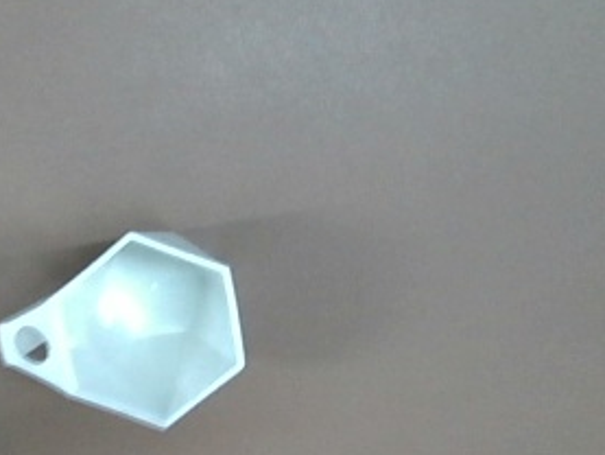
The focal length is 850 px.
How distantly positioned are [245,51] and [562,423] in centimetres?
26.6

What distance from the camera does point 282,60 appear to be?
44.1 centimetres

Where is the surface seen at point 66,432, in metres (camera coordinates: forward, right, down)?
(0.448, -0.130, 0.113)

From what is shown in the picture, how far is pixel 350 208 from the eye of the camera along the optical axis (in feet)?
1.49

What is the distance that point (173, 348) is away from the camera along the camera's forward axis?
0.44 m

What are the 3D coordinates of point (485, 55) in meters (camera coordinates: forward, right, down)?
(0.455, 0.091, -0.086)

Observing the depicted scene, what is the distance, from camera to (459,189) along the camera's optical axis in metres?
0.46

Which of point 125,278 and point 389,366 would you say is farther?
point 389,366

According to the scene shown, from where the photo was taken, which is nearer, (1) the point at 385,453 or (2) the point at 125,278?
(2) the point at 125,278

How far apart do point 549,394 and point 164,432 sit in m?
0.21

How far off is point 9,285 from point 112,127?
100 mm

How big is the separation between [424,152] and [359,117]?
0.04 m

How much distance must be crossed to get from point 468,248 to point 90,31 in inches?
8.93

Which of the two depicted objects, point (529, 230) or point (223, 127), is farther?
point (529, 230)

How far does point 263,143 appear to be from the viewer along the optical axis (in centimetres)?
44.4

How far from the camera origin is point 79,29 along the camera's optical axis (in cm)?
42.5

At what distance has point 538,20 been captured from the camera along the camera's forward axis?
0.46m

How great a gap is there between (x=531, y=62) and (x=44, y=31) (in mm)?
248

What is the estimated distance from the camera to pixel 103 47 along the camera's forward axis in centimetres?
42.7

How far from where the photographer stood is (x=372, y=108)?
45.0 cm

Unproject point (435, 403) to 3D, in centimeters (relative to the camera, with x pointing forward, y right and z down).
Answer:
(47.4, 7.2, 9.7)
